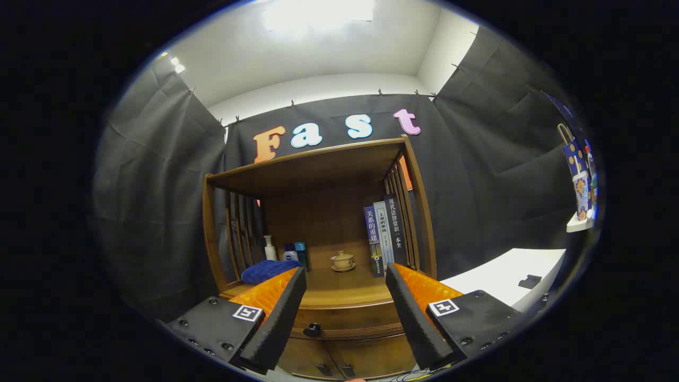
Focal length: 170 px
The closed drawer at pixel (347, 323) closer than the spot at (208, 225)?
Yep
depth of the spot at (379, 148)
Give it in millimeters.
451 millimeters
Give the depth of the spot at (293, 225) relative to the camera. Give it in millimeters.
748 millimeters
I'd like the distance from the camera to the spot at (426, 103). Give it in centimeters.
125.1 centimeters
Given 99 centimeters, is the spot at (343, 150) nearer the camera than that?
Yep
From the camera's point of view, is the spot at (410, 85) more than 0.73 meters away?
Yep
